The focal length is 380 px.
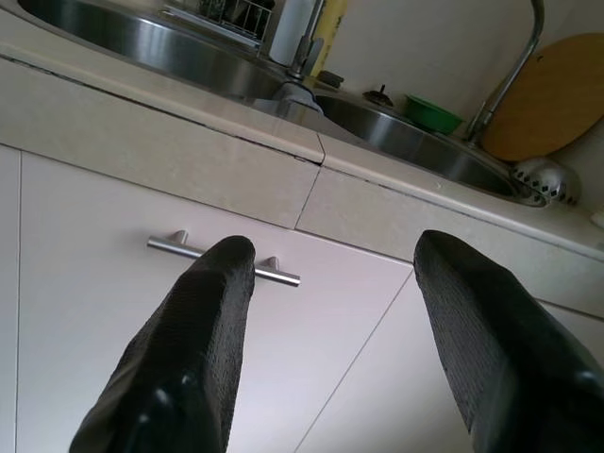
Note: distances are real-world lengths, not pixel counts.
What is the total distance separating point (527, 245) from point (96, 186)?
0.43 meters

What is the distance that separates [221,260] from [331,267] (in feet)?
1.06

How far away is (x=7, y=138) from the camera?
0.999 feet

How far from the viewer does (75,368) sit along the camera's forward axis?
45.0cm

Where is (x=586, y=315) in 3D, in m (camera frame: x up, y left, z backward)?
(-0.114, -0.341, -0.460)

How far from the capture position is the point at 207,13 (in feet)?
2.31

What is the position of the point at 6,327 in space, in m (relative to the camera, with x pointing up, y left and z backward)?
(-0.116, 0.322, -0.414)

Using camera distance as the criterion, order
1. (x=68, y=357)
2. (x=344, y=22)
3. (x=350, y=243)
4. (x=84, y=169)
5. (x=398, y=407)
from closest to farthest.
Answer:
1. (x=84, y=169)
2. (x=350, y=243)
3. (x=68, y=357)
4. (x=398, y=407)
5. (x=344, y=22)

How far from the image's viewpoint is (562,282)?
0.43m

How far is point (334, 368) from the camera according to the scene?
1.571 feet

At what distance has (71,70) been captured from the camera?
0.28m

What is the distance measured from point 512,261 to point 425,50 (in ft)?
1.92

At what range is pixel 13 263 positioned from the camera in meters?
0.37

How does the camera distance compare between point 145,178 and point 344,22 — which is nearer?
point 145,178

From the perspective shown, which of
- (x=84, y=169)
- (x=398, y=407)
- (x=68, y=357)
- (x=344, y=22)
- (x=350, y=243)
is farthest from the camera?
(x=344, y=22)

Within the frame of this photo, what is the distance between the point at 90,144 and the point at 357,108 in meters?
0.56

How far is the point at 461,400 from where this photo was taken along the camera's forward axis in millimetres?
77

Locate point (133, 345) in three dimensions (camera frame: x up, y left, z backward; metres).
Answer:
(-0.020, 0.027, -0.061)

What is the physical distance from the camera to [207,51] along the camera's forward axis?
66.4cm

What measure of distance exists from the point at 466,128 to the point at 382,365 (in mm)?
593

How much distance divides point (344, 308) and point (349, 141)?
186 mm

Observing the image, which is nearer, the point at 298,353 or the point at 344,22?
the point at 298,353

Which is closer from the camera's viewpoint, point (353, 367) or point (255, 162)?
point (255, 162)
